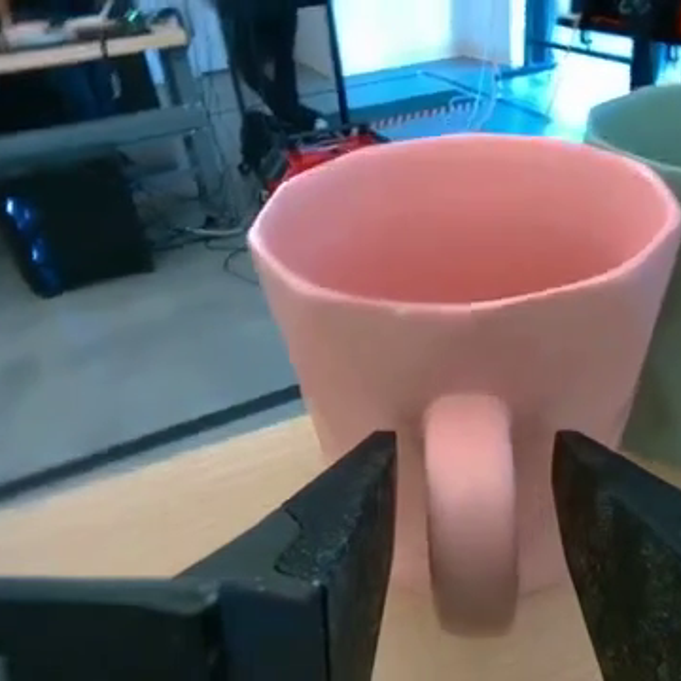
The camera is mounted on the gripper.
Of the two sideways gaps around the coral pink mug near [458, 313], is the gap to the left border the smaller one? No.
Suppose a sheet of paper hides the photo's right half. Would most of the coral pink mug near [458, 313] be hidden? Yes.
